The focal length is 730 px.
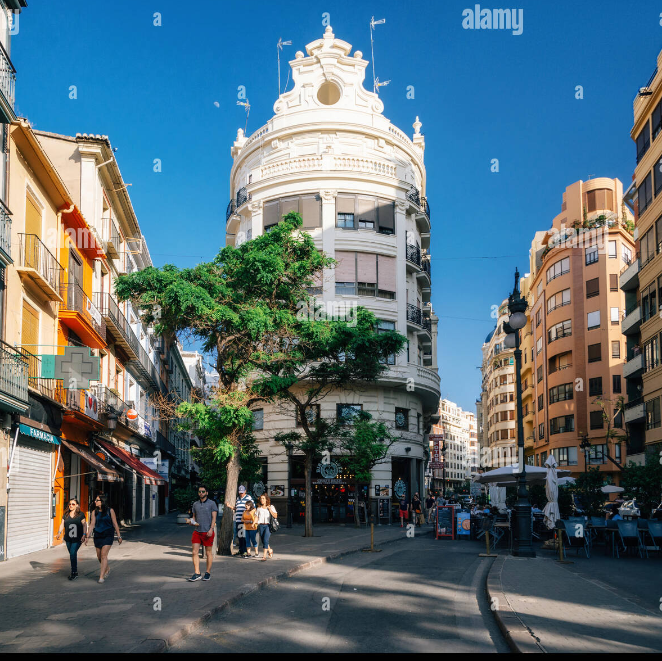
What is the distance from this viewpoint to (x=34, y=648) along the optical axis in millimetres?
7268

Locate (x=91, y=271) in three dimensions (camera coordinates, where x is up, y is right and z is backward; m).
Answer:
(2.22, -9.04, -27.49)

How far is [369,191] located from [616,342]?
28572 millimetres

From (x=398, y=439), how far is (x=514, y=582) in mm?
20787

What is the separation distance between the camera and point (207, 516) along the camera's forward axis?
13348 millimetres

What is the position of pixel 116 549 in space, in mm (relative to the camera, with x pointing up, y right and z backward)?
(-6112, -5996, -20242)

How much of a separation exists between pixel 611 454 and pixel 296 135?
34500 millimetres

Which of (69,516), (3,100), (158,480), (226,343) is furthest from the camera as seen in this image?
(158,480)

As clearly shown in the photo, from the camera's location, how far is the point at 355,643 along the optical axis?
7.80 meters

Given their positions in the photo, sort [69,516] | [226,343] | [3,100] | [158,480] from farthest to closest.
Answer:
[158,480], [226,343], [3,100], [69,516]

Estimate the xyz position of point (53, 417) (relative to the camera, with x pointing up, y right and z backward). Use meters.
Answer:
(-2.53, -8.09, -21.19)

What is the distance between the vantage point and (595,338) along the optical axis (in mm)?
57495

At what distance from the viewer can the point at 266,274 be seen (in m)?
19.4

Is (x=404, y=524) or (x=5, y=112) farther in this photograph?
(x=404, y=524)

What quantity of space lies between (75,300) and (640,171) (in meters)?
29.4

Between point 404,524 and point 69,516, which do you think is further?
point 404,524

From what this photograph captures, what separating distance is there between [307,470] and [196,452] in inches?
186

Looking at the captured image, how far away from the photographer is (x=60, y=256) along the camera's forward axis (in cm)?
2274

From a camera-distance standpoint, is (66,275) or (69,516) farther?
(66,275)

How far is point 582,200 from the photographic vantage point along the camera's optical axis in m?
63.8

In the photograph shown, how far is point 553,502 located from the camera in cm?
1980

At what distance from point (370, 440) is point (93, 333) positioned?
1168 centimetres

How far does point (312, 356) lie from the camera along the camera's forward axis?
2229 cm
